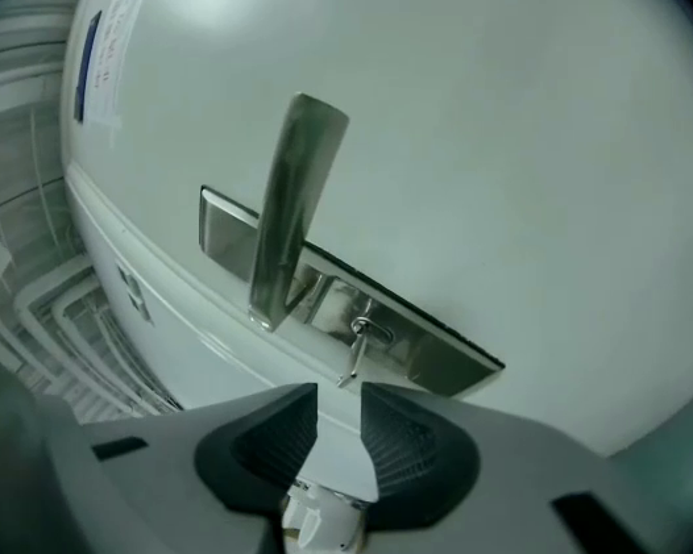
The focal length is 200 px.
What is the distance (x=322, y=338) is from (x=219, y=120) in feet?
0.818

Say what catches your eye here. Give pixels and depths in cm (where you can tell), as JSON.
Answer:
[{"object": "lock plate", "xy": [435, 348], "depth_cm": 17.4}, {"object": "lever handle", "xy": [289, 201]}]

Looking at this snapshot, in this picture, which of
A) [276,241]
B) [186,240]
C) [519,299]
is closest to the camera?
[276,241]

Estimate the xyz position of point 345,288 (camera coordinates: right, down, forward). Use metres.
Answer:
(0.000, 0.010, 0.171)

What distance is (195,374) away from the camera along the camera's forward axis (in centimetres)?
47.7

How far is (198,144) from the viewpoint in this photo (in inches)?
6.07

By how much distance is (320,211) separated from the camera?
152mm

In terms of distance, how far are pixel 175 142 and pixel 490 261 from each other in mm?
336

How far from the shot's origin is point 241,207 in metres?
0.171

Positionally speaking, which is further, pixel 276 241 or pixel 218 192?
pixel 218 192

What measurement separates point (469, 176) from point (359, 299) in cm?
12.5

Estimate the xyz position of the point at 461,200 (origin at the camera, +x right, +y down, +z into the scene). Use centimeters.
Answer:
(7.8, -5.2, 12.1)

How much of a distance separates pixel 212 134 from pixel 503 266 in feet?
0.913

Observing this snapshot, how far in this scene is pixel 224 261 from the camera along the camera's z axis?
20.9 centimetres

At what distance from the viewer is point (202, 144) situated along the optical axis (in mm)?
153

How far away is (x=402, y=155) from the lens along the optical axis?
0.120 m

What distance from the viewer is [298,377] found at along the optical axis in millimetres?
265

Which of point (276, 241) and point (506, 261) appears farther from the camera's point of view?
point (506, 261)
